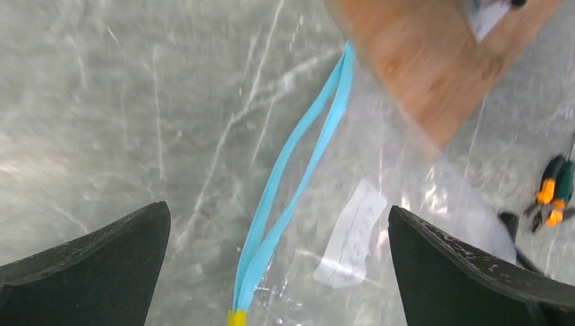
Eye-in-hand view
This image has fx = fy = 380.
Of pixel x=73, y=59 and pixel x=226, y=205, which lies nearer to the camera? pixel x=73, y=59
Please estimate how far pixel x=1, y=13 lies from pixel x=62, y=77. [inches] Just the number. 1.9
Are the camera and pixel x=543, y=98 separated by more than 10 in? Yes
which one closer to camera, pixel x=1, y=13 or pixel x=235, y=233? pixel x=1, y=13
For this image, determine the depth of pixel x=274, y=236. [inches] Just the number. 10.4
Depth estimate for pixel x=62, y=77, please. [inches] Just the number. 9.8
